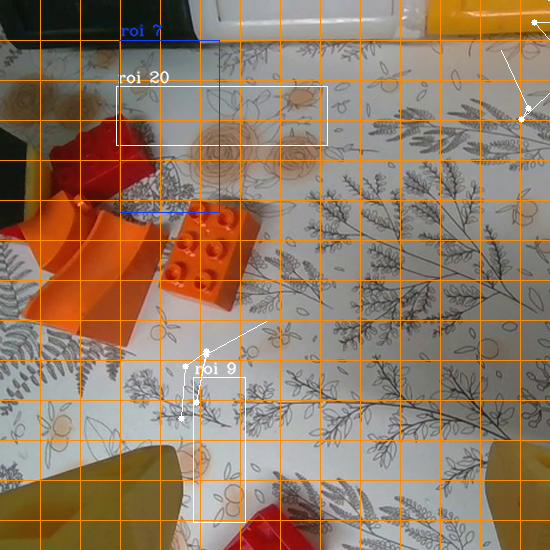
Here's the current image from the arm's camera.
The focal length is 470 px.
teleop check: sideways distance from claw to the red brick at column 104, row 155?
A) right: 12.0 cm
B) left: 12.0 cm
B
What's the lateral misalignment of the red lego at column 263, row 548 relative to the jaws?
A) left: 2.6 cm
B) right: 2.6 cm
A
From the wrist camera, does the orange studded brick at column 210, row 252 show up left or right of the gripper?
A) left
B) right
A
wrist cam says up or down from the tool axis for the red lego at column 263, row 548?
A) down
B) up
A
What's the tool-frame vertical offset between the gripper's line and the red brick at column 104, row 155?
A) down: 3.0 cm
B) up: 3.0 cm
B
